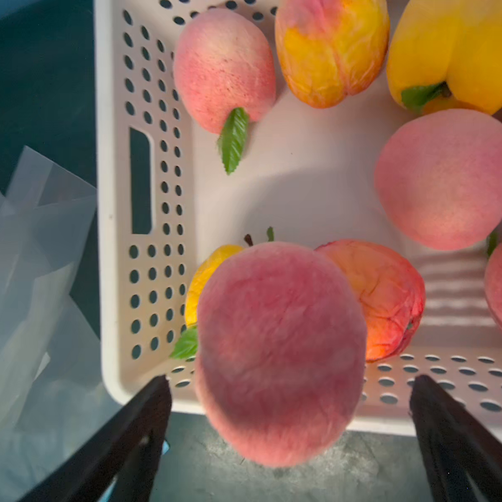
If the image were rotated 180 degrees in its own plane, which side of the pink peach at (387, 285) would the yellow fruit at (465, 47) be on, right or left?
=> left
If the gripper were directly over the yellow fruit at (465, 47) but should be over the pink peach, which way should it shift to correct the error, right or left?
=> left
